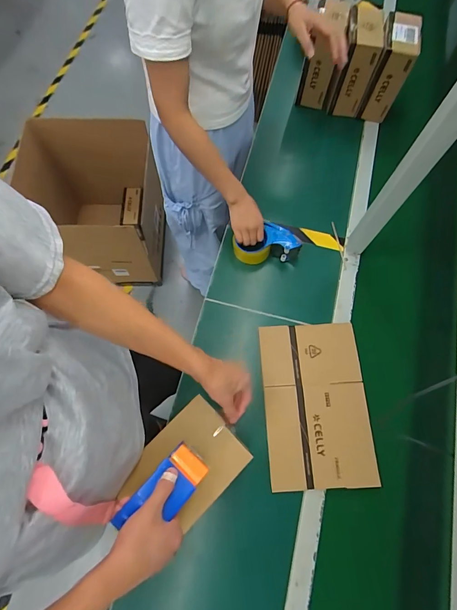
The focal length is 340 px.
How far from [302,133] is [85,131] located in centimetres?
85.3

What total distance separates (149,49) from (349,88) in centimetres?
65.0

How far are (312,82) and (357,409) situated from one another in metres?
0.884

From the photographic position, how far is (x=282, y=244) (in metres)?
0.818

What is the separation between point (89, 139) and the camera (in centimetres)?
139.7

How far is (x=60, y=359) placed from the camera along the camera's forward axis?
444 mm

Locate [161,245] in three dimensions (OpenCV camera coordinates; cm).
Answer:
(-32.3, -29.1, 166.4)

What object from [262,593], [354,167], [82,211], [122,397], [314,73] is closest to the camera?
[122,397]

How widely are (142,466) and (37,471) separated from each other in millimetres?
230

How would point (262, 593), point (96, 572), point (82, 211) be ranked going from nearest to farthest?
point (96, 572), point (262, 593), point (82, 211)

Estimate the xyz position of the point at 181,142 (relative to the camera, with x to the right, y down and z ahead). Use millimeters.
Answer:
(-94, -328, 687)

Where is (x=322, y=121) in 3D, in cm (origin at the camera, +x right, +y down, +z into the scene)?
(29.4, -57.5, 106.1)

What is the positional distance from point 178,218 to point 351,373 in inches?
25.45

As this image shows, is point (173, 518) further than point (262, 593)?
No

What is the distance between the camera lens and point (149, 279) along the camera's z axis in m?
1.546

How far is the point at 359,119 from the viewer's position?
1.020 meters

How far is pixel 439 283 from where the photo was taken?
33.52 inches

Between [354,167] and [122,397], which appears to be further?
[354,167]

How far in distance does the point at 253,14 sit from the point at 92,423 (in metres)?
0.762

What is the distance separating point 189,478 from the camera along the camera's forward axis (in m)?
0.494

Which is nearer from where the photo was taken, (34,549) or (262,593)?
(34,549)

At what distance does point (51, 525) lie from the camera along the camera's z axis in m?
0.404

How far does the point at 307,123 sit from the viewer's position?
3.561 ft
